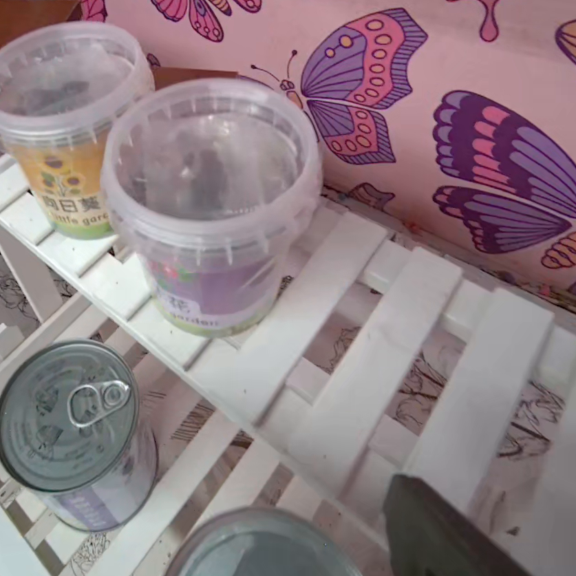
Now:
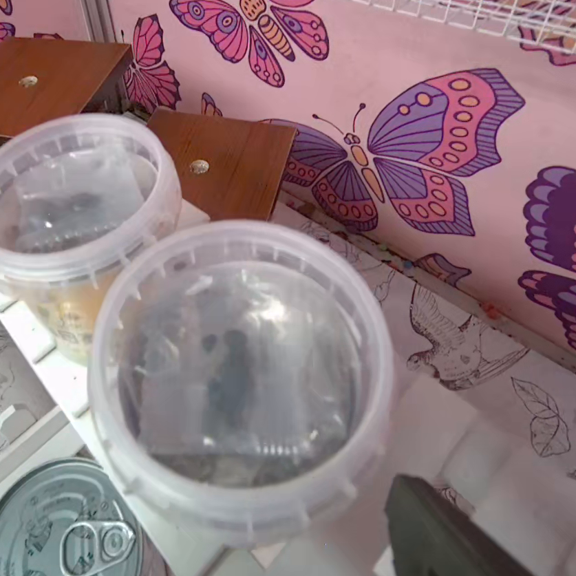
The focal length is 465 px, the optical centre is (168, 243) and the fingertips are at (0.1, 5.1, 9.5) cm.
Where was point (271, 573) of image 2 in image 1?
[243, 350]
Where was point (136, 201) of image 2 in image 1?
[119, 79]
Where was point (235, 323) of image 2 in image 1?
[207, 146]
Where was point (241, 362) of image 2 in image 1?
[214, 167]
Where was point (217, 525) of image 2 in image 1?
[208, 252]
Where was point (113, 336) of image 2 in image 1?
[116, 166]
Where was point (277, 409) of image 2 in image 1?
[243, 192]
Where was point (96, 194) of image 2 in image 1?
[84, 81]
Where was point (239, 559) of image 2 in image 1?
[219, 345]
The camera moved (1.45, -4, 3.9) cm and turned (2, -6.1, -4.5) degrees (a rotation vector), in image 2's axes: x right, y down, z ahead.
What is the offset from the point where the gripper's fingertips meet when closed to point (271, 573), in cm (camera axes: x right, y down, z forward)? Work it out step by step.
In image 1: (243, 350)
Lens distortion: small
With the camera's turn undone = (243, 350) rotated by (-2, 6.1, 4.5) degrees = (286, 378)
Shift in y = 378 - 573 = -195 px
Pixels from centre = 378 - 243 = 135 px
Depth = (focal length * move down - pixels from centre * move ahead) / shift = (465 * (-4) - 135 * 3.9) / (-195) = (-1860 - 526.5) / (-195) = -2386.5 / (-195) = 12.2 cm
Right of the camera ~ 2.7 cm
Down from the camera ~ 8.1 cm
From the fingertips = (right, down, depth) - fingertips = (2.7, 8.1, 12.2) - (0.1, 5.1, 9.5) = (2.6, 3.0, 2.7) cm
If I closed now, would that point be between the fingertips? no
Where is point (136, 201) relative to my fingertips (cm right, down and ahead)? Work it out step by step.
In image 1: (119, 79)
Lens distortion: small, but non-square pixels can throw off triangulation
Depth ~ 14.2 cm
Right of the camera = (x - centre x) * depth / focal length = (136 - 168) * 14.2 / 465 = -1.0 cm
Down from the camera = (y - centre y) * depth / focal length = (201 - 243) * 14.2 / 465 = -1.3 cm
From the fingertips = (right, down, depth) - fingertips = (-1.0, -1.3, 14.2) - (0.1, 5.1, 9.5) = (-1.1, -6.4, 4.7) cm
If I closed now, would that point be between the fingertips? no
